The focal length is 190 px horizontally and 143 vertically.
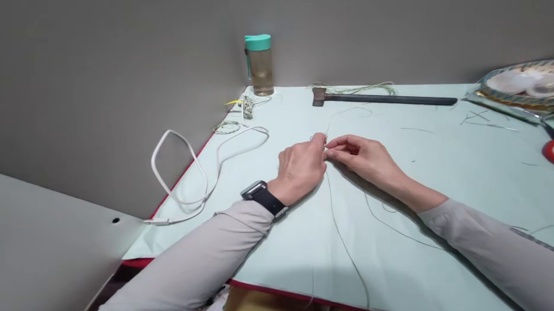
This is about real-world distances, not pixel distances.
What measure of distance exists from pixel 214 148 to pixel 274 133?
5.30 inches

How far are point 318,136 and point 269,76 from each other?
34.5 cm

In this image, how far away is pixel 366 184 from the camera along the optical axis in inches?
12.11

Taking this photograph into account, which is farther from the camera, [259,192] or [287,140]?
[287,140]

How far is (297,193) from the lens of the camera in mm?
247

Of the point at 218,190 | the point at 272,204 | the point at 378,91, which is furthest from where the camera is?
the point at 378,91

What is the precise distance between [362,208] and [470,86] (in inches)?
21.89

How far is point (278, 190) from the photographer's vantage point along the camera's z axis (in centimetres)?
24.4

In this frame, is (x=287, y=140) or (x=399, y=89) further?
(x=399, y=89)

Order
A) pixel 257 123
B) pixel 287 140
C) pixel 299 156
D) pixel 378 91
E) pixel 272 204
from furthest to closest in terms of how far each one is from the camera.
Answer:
pixel 378 91 > pixel 257 123 > pixel 287 140 > pixel 299 156 > pixel 272 204

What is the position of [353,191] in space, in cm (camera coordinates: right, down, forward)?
(11.9, 7.4, 29.8)

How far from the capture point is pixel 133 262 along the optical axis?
0.771 ft

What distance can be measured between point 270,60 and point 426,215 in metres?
0.523

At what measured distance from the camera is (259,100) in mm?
523

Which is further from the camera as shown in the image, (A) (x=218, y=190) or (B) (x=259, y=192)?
(A) (x=218, y=190)

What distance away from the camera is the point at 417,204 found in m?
0.241

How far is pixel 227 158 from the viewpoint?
1.178ft

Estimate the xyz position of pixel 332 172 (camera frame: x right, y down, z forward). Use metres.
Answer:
(0.094, 0.040, 0.327)

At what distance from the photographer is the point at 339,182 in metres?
0.311

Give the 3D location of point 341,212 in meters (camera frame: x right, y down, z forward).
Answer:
(0.091, 0.109, 0.273)

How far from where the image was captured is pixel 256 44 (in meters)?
0.432

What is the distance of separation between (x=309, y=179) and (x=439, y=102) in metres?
0.450

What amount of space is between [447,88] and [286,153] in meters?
0.545
